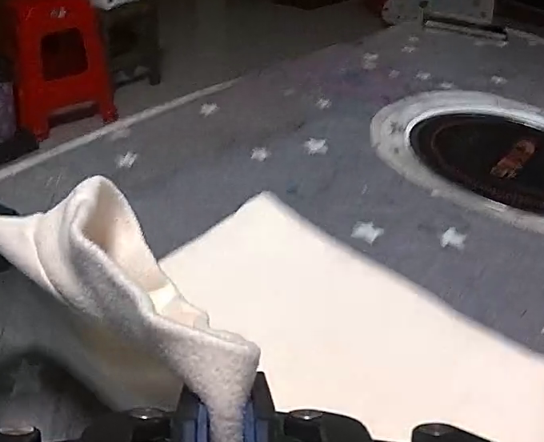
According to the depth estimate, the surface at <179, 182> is 514 mm from the camera.
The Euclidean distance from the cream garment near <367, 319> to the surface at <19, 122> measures 1953 mm.
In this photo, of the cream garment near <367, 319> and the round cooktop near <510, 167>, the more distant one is the round cooktop.
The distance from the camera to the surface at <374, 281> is 402 mm.
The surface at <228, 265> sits 404 mm from the camera.
